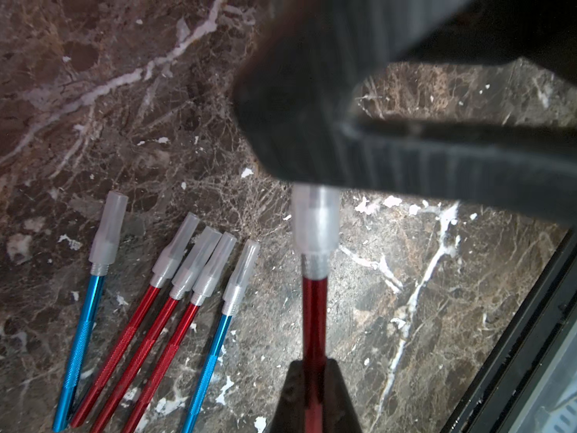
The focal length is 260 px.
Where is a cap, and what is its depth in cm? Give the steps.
Pixel: (166, 264)
Edge pixels: (154, 286), (195, 215)
Span in pixels = sqrt((195 - 154)^2 + (286 - 215)^2) = 82 px
Physical span: about 4.9 cm
Distance = focal length * physical span / span in pixels = 260 * 4.9 / 82 = 15.5 cm
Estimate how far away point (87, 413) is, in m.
0.16
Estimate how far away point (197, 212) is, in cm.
17.5
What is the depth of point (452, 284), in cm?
22.3
